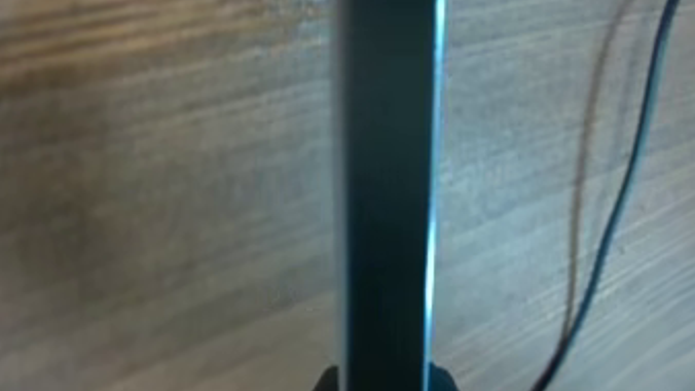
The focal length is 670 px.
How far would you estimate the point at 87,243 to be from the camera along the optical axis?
145 mm

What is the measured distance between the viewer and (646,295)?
32.8 centimetres

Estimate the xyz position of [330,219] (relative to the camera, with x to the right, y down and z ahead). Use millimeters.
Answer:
(-4, 6, 181)

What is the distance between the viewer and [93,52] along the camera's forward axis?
0.129 m

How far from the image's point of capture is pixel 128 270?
0.153m

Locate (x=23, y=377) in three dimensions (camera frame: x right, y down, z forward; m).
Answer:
(-0.070, 0.039, 0.150)

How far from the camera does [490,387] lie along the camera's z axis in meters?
0.274

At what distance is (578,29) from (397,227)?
0.170 metres

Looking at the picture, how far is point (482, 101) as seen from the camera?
0.197 m

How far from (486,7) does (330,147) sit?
0.196 feet

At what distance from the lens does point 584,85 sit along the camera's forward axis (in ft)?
0.735

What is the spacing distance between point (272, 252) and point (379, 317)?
0.109 meters

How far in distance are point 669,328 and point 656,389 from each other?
0.182ft

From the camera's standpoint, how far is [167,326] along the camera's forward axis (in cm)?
16.6

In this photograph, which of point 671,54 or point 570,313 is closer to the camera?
point 671,54

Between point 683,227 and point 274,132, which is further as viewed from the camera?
point 683,227

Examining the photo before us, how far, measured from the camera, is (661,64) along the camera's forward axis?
9.44 inches

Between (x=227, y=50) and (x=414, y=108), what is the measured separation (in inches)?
3.57

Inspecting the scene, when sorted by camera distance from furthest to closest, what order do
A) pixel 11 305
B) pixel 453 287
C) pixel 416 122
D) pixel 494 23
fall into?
pixel 453 287 → pixel 494 23 → pixel 11 305 → pixel 416 122

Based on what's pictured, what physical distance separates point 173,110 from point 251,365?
80 mm

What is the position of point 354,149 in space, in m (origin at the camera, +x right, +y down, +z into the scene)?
(0.001, -0.004, 0.063)

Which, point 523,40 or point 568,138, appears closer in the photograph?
point 523,40

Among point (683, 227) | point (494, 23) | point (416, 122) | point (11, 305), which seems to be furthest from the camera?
point (683, 227)
